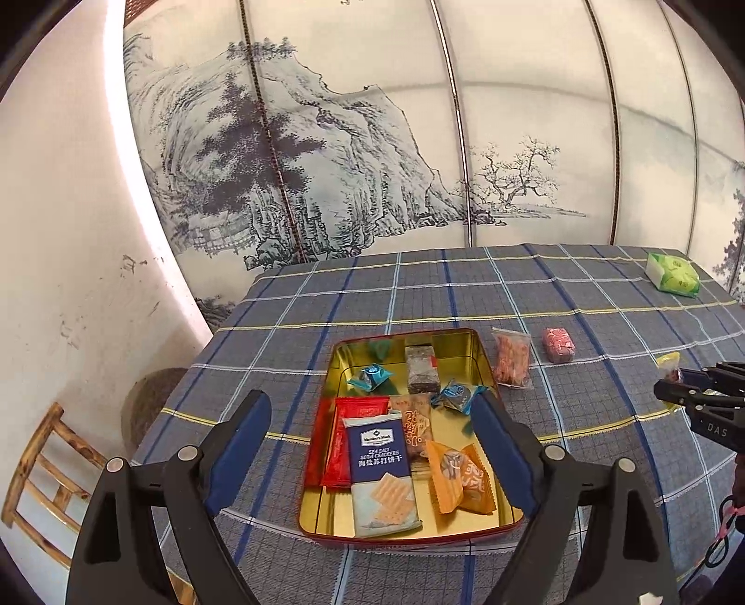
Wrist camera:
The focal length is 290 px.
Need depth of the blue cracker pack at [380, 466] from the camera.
~23.1 cm
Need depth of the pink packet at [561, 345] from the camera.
~30.9 cm
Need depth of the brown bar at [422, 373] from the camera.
~31.8 cm
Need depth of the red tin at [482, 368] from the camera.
~30.8 cm
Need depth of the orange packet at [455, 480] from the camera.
~19.7 cm
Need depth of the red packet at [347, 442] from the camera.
~26.9 cm
